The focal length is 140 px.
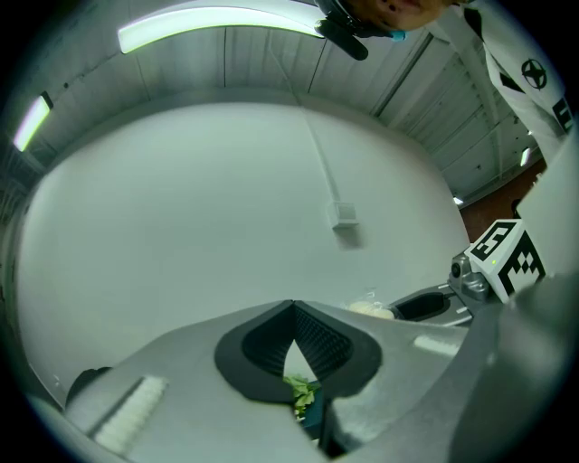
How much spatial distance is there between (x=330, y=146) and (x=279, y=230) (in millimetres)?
526

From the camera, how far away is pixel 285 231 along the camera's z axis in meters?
0.409

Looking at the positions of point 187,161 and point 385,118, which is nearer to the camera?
point 187,161

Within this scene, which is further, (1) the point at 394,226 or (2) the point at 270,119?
(2) the point at 270,119

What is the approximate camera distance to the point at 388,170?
67.8cm

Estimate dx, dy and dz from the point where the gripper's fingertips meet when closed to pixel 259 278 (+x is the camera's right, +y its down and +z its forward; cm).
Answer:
(-9.4, 6.8, 24.0)

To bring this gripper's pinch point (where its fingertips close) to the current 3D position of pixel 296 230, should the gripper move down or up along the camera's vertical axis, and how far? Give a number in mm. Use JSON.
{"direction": "up", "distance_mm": 63}

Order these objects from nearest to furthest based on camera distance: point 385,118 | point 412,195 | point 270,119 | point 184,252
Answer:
point 184,252 → point 270,119 → point 412,195 → point 385,118

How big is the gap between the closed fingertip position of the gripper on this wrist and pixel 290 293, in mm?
268

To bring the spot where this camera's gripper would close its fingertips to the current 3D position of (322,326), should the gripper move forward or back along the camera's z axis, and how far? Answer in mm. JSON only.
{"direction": "back", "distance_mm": 41}

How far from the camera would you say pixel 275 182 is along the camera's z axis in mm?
462

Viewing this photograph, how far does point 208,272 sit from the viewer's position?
0.324 meters

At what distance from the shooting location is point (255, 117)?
1.910 ft

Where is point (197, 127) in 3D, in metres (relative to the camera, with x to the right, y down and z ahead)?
(-0.456, -0.519, 0.489)

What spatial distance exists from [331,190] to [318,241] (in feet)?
0.719

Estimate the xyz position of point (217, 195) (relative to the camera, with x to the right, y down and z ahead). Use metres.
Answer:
(-0.236, -0.121, 0.400)

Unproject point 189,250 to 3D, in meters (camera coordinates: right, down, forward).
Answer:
(-0.283, 0.049, 0.329)

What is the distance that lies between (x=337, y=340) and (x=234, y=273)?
33.7 cm

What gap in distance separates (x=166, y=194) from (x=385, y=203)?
889 millimetres

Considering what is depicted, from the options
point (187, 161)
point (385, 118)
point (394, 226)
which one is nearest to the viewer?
point (187, 161)

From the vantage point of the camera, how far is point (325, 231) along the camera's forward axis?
1.444ft

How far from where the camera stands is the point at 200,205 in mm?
377

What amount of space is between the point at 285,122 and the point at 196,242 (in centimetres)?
70.9

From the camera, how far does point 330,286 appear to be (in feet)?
1.261

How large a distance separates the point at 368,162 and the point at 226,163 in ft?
2.315

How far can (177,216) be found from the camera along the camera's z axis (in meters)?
0.350

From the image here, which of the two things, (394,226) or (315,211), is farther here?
(394,226)
